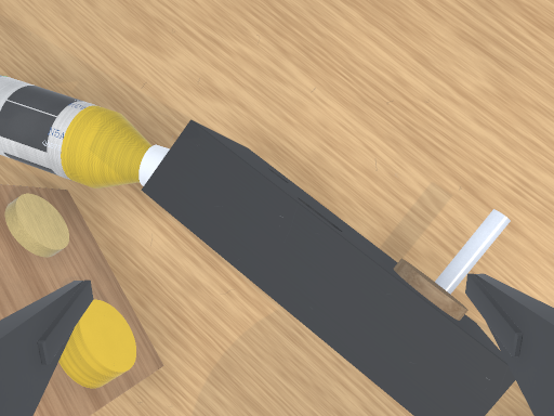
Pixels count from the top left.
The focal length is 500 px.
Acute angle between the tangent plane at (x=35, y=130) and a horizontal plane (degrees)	3
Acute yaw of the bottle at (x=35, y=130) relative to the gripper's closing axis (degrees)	20
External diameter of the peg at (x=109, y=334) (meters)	0.048
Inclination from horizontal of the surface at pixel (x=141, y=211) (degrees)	0
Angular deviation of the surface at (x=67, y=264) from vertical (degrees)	0
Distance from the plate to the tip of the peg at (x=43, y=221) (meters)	0.009
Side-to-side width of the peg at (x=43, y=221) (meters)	0.043
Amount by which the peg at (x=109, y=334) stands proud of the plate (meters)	0.020
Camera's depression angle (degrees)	78
